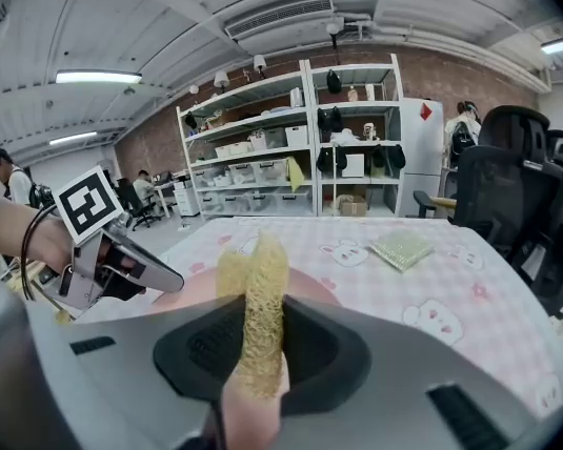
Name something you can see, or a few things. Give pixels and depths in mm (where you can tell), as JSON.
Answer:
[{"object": "plate", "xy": [309, 288]}, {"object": "sponge", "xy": [261, 300], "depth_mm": 94}, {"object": "office chair", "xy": [503, 185]}]

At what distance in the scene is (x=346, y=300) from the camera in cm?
20.6

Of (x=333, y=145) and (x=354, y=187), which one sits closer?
(x=333, y=145)

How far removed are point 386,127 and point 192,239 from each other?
7.925 ft

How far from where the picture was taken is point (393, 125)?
4.850 ft

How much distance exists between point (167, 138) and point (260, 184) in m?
2.871

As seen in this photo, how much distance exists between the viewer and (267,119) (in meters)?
1.671

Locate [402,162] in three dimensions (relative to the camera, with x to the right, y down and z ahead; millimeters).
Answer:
(1270, -630, 1388)

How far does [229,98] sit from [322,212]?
197.4cm

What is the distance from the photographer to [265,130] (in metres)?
1.772

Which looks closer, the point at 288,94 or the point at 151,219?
the point at 288,94

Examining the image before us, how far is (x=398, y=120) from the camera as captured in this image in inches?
51.89

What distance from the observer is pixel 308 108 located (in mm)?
1472

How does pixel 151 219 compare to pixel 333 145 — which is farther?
pixel 151 219

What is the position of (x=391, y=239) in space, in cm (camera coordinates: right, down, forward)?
(23.3, 3.1, 30.4)

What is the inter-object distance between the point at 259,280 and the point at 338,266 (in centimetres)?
20.7

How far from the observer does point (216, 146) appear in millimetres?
2431

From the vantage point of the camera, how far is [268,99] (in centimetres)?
193.9
